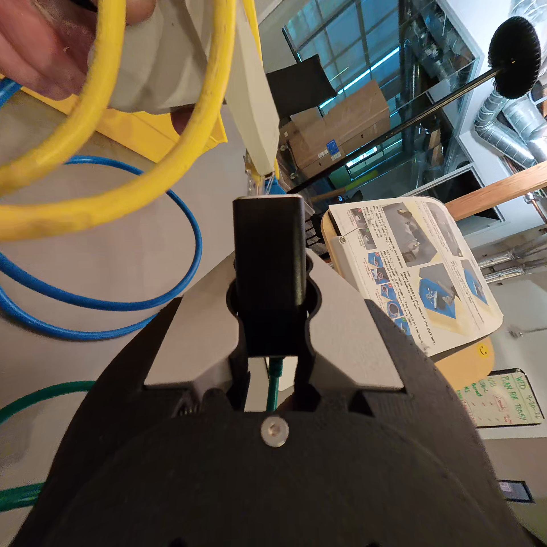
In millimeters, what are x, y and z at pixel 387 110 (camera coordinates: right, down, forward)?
(1580, -2261, 3193)

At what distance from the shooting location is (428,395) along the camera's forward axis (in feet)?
0.199

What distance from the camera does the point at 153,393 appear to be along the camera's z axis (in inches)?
2.38

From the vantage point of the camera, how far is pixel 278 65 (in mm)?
4541

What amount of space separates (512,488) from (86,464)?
338.5cm

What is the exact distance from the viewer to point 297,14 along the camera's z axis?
13.513 feet

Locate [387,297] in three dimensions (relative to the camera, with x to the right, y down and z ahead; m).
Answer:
(0.185, 0.038, 0.371)

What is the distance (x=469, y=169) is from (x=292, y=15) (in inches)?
152.91

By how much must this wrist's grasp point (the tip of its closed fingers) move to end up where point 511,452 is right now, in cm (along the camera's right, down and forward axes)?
(482.3, 363.9, 449.3)

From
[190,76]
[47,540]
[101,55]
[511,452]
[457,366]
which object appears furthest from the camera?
[511,452]

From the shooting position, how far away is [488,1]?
90.75 inches

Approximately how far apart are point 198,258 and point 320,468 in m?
0.269

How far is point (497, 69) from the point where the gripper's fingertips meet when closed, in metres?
2.133

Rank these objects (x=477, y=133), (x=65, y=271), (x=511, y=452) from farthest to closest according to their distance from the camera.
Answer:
(x=511, y=452) > (x=477, y=133) > (x=65, y=271)

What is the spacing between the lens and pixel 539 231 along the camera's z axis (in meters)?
3.243

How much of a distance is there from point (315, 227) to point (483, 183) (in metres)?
2.691

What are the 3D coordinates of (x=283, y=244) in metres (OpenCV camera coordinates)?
(0.004, -0.011, 0.087)

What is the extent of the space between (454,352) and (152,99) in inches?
18.99

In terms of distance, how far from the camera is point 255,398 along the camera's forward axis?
12.99 inches

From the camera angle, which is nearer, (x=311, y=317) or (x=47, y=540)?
(x=47, y=540)

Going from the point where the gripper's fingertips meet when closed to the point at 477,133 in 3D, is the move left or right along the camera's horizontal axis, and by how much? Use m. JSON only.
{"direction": "right", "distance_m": 2.917}

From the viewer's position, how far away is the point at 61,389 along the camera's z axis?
0.152 meters

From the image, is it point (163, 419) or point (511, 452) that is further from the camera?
point (511, 452)

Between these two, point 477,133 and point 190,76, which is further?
point 477,133

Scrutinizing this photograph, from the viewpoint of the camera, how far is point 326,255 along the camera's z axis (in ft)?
6.956

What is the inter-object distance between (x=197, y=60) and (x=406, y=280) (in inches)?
16.31

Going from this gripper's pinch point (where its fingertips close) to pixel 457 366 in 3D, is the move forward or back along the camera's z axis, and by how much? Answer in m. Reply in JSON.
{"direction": "forward", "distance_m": 0.213}
